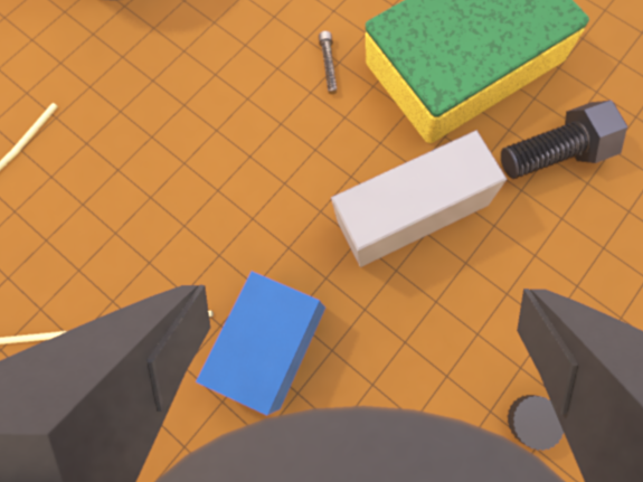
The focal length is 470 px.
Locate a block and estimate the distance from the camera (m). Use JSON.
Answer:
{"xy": [262, 343], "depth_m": 0.231}

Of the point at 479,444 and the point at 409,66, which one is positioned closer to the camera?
the point at 479,444

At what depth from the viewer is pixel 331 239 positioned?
273mm

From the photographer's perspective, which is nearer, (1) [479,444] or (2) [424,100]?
(1) [479,444]

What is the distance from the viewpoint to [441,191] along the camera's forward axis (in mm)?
229

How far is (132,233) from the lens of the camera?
0.288m

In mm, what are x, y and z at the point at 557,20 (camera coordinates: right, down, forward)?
(135, -126, 251)

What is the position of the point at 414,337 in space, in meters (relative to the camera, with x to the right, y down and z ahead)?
(0.052, 0.053, 0.253)

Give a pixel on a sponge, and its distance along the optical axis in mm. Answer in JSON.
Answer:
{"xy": [471, 43], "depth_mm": 254}

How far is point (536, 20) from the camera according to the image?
0.253 metres

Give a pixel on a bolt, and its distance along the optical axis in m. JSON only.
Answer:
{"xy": [579, 139], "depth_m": 0.247}

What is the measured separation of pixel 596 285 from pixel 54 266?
12.24 inches

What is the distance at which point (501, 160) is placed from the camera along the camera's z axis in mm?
263

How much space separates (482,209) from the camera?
267mm

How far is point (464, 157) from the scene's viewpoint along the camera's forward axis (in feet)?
0.761

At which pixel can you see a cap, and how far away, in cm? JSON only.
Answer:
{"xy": [535, 422], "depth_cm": 22.4}

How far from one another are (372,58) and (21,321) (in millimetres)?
252

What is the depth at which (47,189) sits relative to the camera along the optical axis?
11.87 inches

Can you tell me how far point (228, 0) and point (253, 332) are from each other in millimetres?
230
